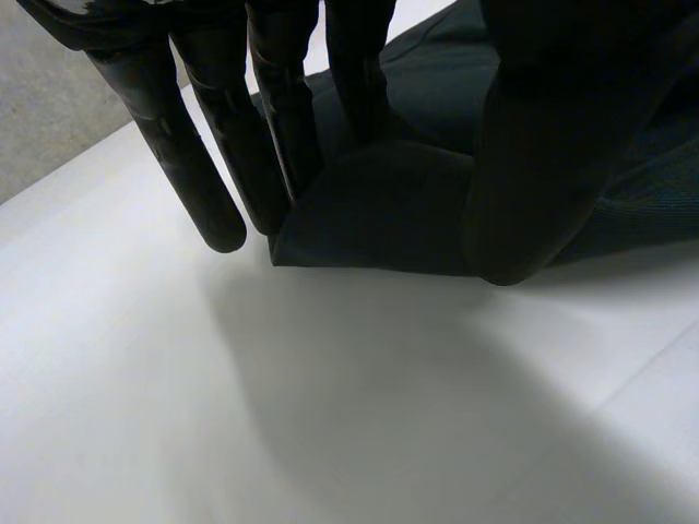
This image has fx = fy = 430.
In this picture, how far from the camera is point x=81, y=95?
470 millimeters
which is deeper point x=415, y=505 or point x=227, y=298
point x=227, y=298
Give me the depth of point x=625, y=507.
82 millimeters
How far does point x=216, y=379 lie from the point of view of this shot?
148 millimeters
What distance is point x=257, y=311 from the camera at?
164 millimeters
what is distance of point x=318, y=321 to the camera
148 millimeters
